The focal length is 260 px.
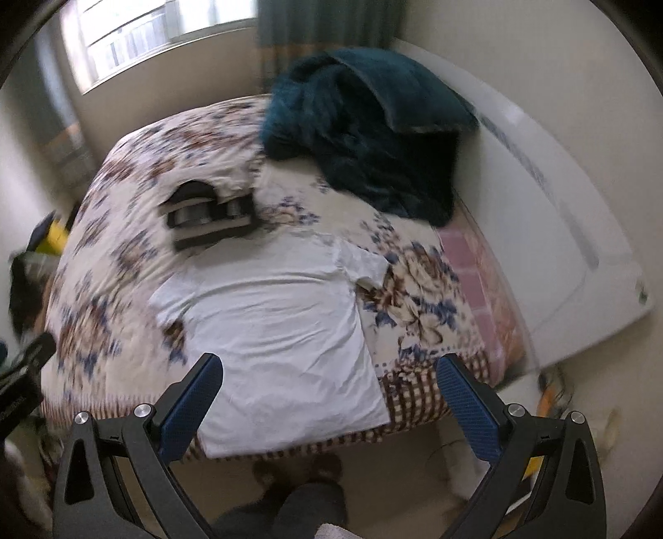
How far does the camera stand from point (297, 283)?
0.651 m

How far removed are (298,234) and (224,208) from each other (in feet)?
0.727

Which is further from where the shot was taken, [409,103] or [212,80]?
[212,80]

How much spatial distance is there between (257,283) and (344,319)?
0.239m

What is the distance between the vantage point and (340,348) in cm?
57.4

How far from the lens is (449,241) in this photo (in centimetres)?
76.2

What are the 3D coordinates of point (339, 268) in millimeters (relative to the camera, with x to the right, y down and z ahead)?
(26, -25, 676)

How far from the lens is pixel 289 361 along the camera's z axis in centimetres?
55.3

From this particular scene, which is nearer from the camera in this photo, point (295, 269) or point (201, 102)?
point (295, 269)

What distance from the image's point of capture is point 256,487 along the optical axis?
2.751 feet

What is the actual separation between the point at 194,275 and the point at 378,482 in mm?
1132

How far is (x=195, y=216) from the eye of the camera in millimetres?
615

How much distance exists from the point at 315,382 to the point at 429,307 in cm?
34.9

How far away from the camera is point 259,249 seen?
0.699 m

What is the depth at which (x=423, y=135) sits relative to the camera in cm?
79.5

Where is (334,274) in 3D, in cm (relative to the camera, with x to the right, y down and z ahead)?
(1.1, -0.9, 67.0)

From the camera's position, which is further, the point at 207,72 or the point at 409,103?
the point at 207,72
